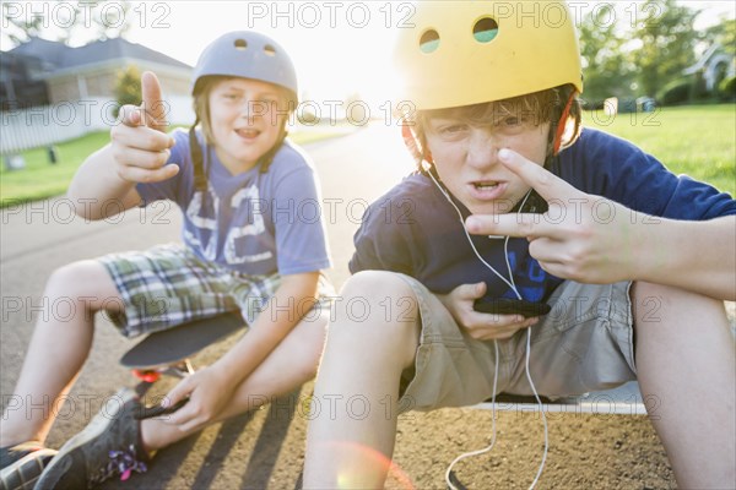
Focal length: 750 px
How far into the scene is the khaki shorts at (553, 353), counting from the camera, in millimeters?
1322 mm.
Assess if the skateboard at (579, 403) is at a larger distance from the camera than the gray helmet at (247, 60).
No.
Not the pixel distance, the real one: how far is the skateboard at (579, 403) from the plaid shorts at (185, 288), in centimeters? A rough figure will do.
93 cm.
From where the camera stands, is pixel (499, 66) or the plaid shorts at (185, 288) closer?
Pixel (499, 66).
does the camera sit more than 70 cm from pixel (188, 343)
Yes.
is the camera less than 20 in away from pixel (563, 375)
No.
